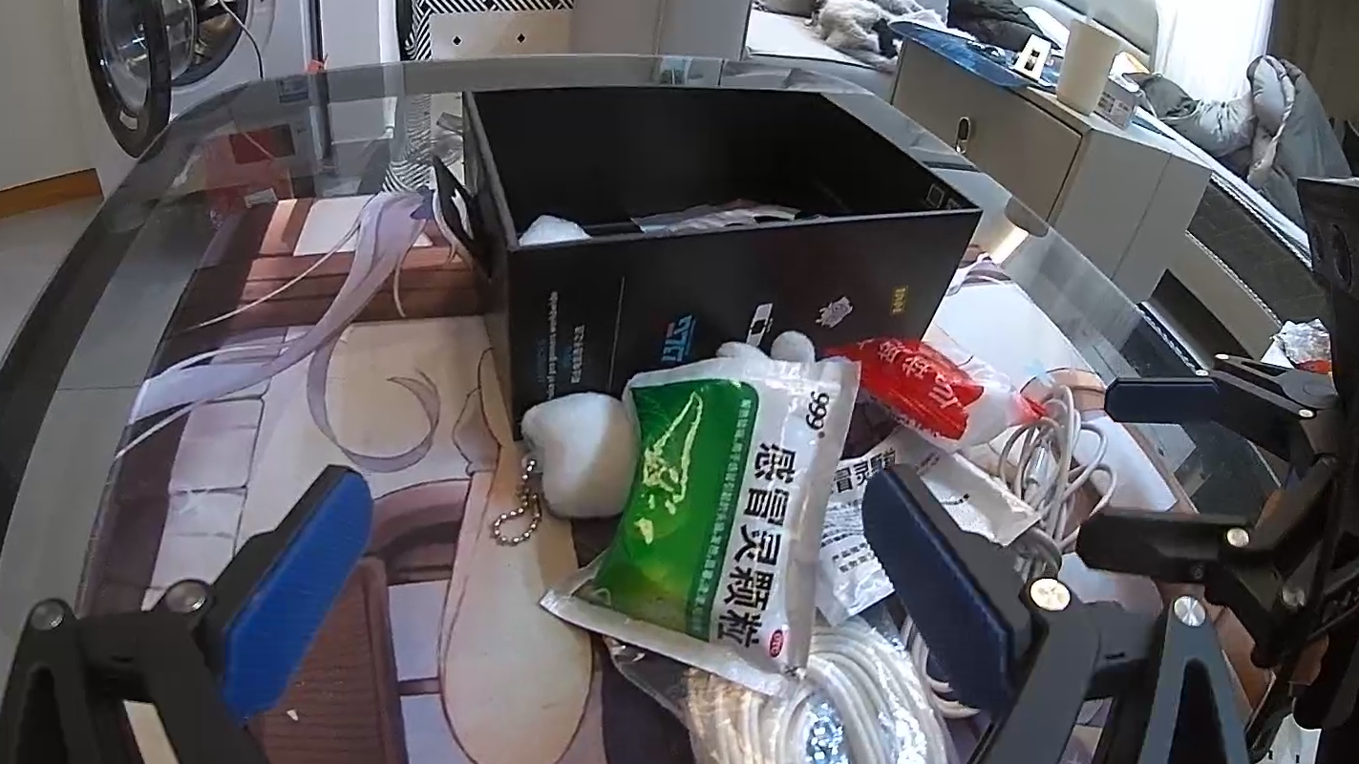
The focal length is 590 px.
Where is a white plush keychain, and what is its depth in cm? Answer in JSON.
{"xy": [581, 453], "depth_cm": 15.9}
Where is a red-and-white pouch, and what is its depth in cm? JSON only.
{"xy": [920, 386], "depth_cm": 17.1}
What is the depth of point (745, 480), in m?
0.134
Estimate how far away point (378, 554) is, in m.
0.145
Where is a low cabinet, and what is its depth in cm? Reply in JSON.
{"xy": [1053, 161], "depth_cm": 64.4}
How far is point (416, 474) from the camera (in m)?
0.169
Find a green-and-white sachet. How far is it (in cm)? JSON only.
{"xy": [719, 505], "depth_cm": 13.2}
